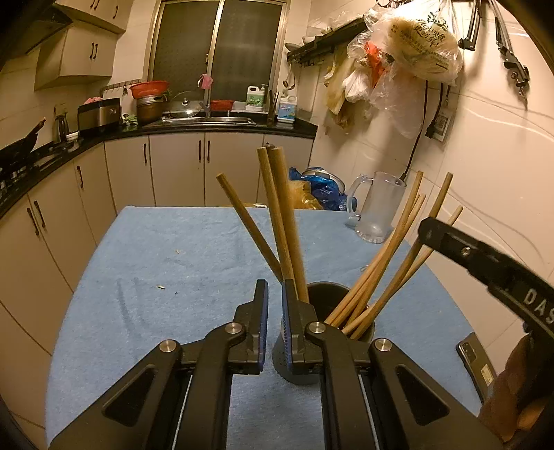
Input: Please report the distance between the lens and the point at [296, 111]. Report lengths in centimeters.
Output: Approx. 152.7 centimeters
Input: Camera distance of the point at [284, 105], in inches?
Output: Approx. 58.4 inches
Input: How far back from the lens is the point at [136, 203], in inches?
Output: Approx. 50.0 inches
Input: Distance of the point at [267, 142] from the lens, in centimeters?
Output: Approx. 126.2 centimeters
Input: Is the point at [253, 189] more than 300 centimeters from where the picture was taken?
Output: No
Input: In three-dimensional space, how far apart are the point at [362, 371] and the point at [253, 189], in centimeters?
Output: Approx. 142.2 centimeters
